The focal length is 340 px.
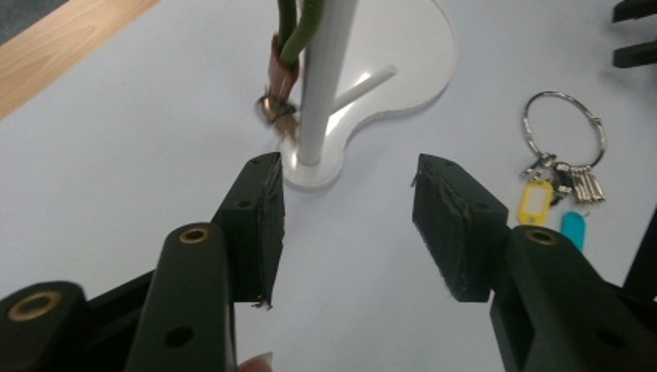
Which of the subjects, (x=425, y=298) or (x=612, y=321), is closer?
(x=612, y=321)

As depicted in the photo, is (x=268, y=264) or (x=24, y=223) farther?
(x=24, y=223)

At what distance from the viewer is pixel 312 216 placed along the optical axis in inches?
11.16

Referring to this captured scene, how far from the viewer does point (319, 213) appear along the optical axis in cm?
28.5

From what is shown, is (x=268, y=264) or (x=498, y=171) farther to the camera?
(x=498, y=171)

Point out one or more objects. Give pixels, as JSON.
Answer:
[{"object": "dark green cord", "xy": [287, 47]}]

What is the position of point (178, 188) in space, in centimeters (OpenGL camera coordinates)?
(-12.3, -0.2, -27.7)

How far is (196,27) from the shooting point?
32.2 centimetres

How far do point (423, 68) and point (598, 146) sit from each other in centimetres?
19.8

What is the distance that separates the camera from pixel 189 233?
3.01 inches

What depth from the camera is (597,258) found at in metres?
0.305

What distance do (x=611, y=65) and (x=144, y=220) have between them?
1.643 ft

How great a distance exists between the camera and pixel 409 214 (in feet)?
0.965

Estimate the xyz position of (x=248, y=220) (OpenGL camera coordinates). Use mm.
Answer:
(-18, -8, -78)

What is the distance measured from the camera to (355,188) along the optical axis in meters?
0.295

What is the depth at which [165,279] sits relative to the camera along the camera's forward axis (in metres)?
0.062

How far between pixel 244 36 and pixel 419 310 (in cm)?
29.6
